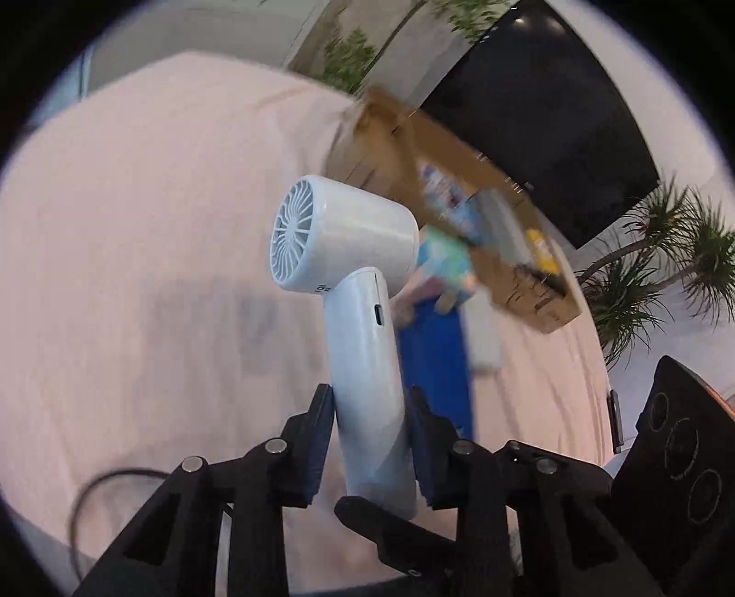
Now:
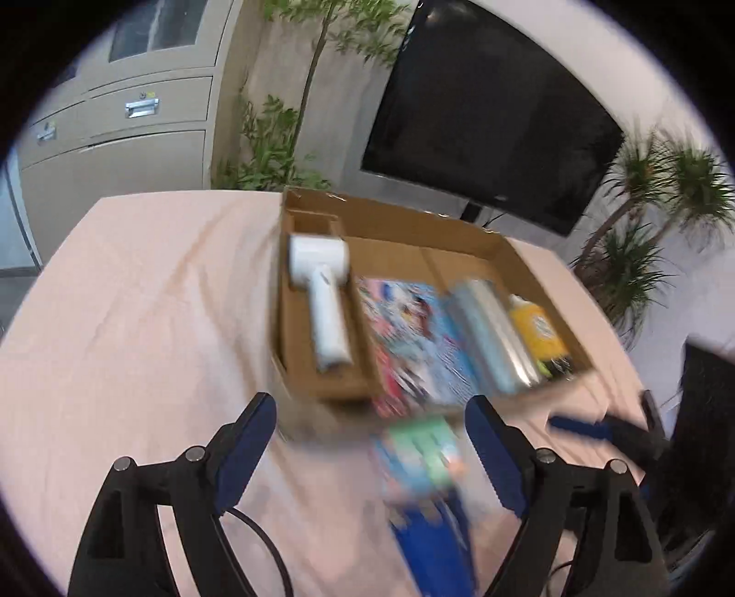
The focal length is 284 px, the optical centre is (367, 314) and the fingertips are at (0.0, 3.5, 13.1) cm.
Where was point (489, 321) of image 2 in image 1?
[504, 223]
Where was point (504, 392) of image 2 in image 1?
[505, 264]
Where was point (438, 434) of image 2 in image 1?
[460, 252]
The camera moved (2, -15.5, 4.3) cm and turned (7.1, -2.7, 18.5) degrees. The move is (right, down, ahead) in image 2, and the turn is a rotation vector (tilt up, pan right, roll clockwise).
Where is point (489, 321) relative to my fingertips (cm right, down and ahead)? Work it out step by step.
In image 1: (504, 223)
Lens distortion: too large to triangulate
Depth by eye ~ 33.2 cm
Right of the camera ~ 15.2 cm
Down from the camera ~ 0.8 cm
Offset = (right, down, depth) - fingertips = (15.2, 0.8, 33.2) - (0.0, 3.5, 13.1) = (15.2, -2.7, 20.1) cm
Would closing now pinch that exact spot? no
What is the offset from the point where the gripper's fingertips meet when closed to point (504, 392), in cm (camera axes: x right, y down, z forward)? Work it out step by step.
In image 1: (505, 264)
Lens distortion: too large to triangulate
Depth by eye ~ 28.0 cm
Right of the camera ~ 15.2 cm
Down from the camera ~ 8.7 cm
Offset = (right, down, depth) - fingertips = (15.2, 8.7, 28.0) - (0.0, 3.5, 13.1) = (15.2, 5.2, 14.9) cm
Would closing now pinch that exact spot? no
